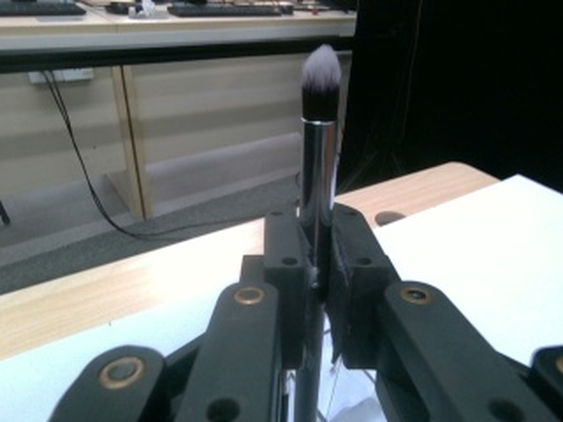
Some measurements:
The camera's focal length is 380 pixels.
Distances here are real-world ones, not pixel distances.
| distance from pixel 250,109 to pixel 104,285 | 1304 millimetres |
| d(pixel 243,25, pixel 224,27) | 81 millimetres |
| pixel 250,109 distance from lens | 1574 millimetres |
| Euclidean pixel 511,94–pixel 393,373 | 1256 millimetres |
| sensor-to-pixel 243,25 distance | 1328 millimetres |
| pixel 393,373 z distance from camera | 71 millimetres |
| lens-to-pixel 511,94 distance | 1092 millimetres |
